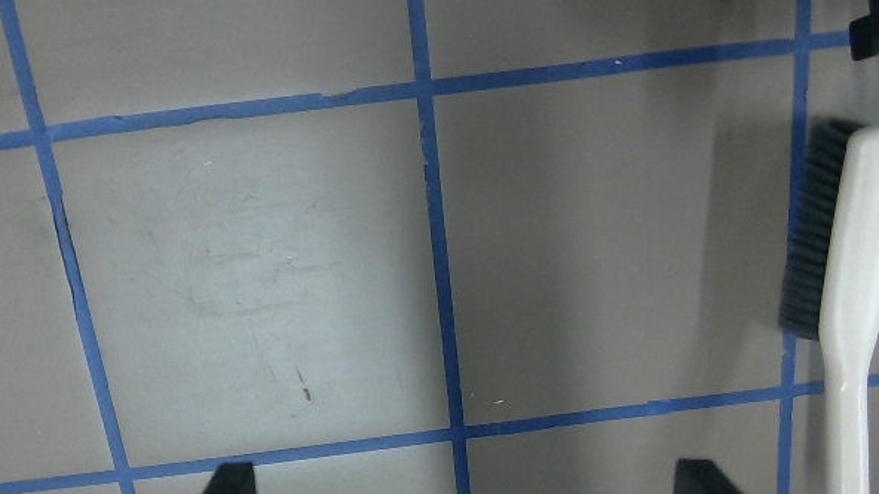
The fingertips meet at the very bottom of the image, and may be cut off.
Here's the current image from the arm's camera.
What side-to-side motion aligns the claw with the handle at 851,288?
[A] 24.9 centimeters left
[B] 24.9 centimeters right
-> B
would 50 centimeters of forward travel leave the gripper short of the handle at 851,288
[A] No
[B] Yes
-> A
